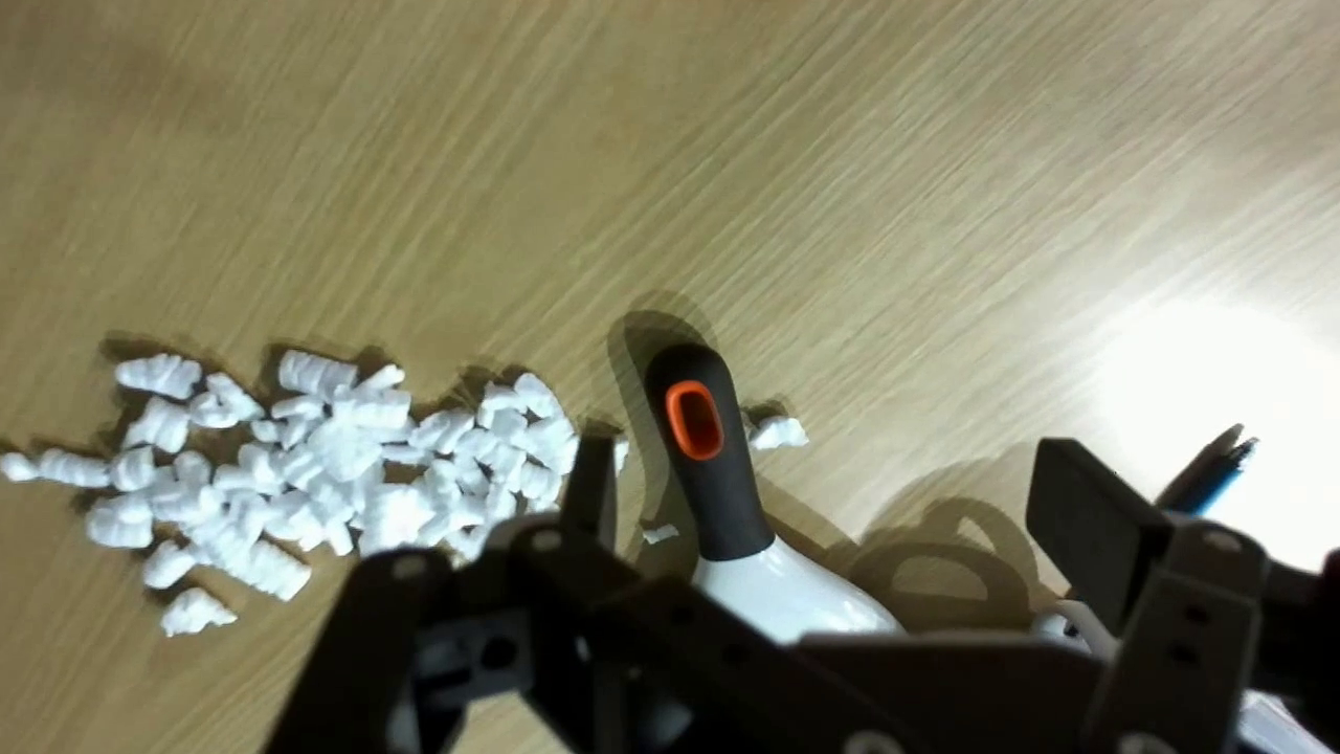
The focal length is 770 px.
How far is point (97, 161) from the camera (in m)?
0.290
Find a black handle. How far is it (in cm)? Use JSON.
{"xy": [691, 389], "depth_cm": 31.7}
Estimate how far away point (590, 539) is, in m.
0.116
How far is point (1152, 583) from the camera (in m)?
0.097
